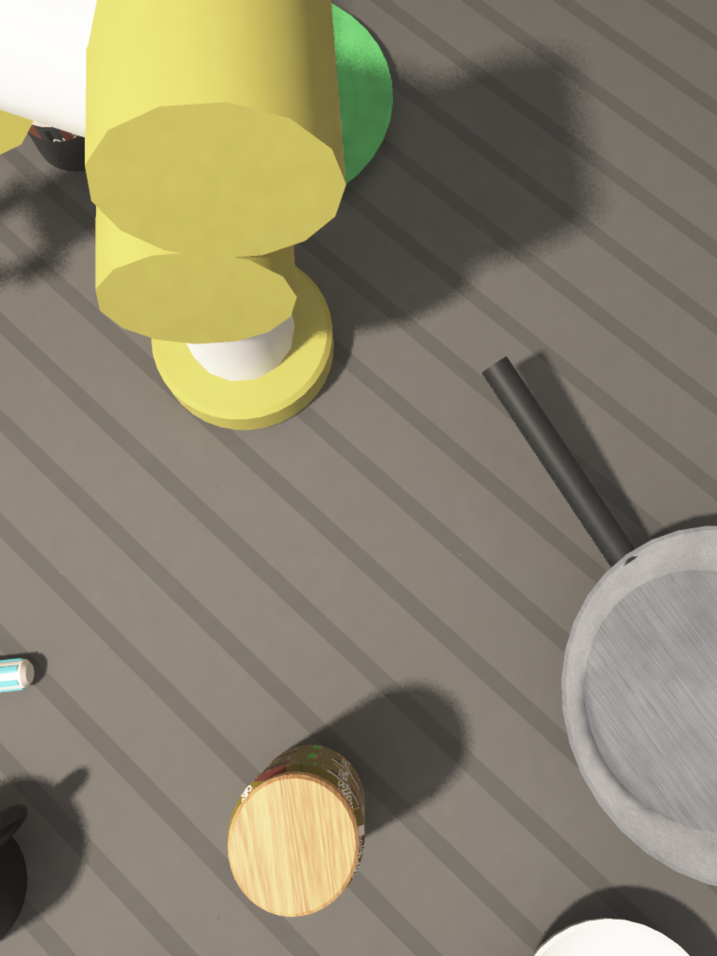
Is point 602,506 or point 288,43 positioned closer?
point 288,43

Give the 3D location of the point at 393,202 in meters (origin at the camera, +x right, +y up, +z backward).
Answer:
(0.030, 0.240, -0.664)

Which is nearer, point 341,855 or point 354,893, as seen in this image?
point 341,855

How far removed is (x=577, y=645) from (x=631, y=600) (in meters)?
0.068

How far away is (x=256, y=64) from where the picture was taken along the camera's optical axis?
28.6cm

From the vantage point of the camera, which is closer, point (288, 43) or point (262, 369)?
point (288, 43)

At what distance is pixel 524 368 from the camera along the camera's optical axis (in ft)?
2.056

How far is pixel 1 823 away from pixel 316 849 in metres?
0.215

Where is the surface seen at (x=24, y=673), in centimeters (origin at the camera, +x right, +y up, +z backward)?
(-24.3, -14.2, -55.4)

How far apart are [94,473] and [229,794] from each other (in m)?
0.266

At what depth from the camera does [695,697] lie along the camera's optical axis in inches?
22.07

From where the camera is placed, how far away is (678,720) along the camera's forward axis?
557 mm

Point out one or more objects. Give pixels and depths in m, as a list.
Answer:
- jar [299, 832]: 0.420 m

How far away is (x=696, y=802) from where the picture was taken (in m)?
0.544

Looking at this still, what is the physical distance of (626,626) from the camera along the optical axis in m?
0.573

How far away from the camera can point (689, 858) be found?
50.8cm

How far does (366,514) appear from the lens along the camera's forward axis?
0.599 m

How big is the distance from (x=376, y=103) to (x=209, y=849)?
2.035 ft
